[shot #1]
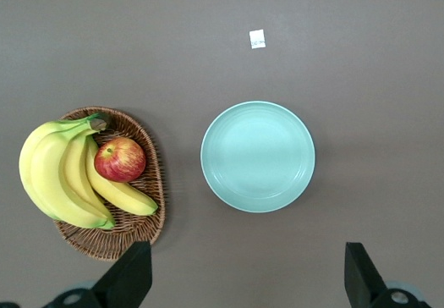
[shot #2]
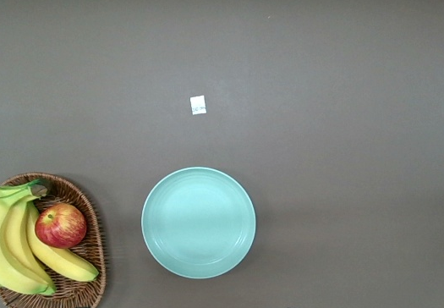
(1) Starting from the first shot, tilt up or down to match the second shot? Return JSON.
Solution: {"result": "up"}
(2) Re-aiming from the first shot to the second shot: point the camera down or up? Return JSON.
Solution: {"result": "up"}
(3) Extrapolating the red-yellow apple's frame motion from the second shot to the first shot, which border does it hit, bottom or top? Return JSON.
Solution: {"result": "top"}
